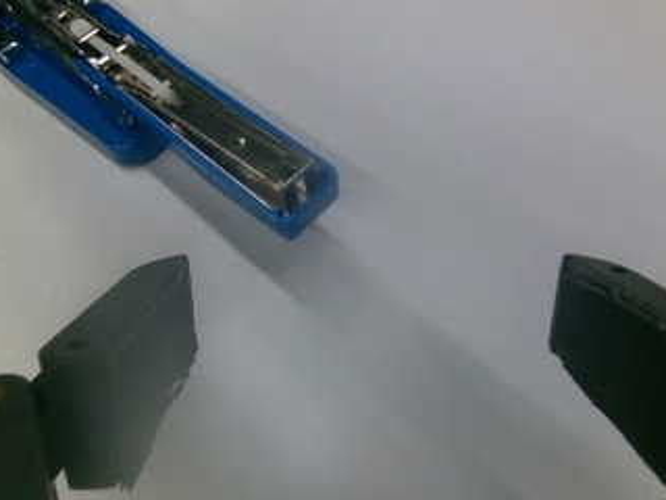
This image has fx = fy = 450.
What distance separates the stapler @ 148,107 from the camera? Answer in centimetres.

15.5 cm

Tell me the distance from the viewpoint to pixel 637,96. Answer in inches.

7.1 in

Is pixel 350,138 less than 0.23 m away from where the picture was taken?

yes

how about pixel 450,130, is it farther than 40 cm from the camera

no

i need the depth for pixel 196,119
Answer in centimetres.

14.7 cm

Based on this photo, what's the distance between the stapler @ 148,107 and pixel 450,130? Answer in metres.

0.112 m

